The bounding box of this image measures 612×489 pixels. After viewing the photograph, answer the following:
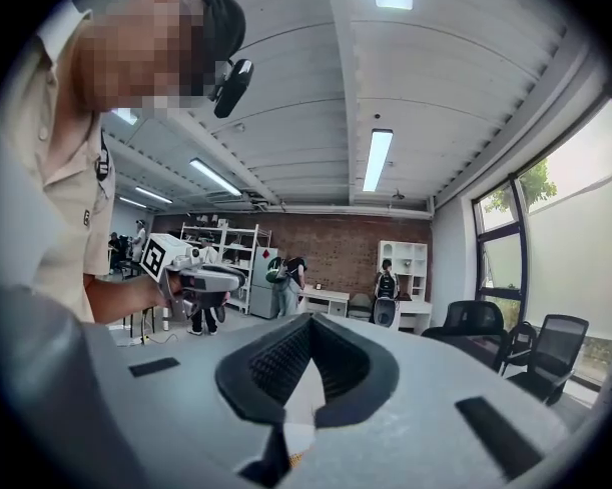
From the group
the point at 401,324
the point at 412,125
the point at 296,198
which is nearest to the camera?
the point at 412,125

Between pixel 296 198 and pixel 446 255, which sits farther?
pixel 296 198

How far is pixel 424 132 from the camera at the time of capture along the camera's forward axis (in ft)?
4.041

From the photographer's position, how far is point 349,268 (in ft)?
10.826

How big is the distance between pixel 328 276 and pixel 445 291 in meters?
2.442

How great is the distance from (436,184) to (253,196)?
13.516 feet

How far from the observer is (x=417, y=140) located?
1.388m

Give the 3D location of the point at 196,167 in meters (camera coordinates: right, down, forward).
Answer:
(-1.749, -1.214, 1.959)

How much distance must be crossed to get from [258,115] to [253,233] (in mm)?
2553

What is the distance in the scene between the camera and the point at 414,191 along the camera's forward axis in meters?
2.545

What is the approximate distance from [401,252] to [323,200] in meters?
2.214

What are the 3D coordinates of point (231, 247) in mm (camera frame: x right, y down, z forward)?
(-1798, 79, 3479)

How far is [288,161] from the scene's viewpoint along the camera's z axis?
233.4 cm

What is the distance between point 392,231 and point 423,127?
7.533ft

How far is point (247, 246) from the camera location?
4.065 m

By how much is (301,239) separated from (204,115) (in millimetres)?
3043

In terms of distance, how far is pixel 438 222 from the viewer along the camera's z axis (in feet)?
8.499

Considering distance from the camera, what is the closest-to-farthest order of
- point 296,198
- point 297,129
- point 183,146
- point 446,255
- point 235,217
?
1. point 297,129
2. point 183,146
3. point 446,255
4. point 296,198
5. point 235,217

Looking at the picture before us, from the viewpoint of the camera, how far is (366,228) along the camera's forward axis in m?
3.303

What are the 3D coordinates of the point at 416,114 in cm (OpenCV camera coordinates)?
(114.7, -136.5, 104.9)

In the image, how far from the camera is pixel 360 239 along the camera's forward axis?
3313 millimetres

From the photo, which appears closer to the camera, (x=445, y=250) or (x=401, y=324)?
(x=445, y=250)
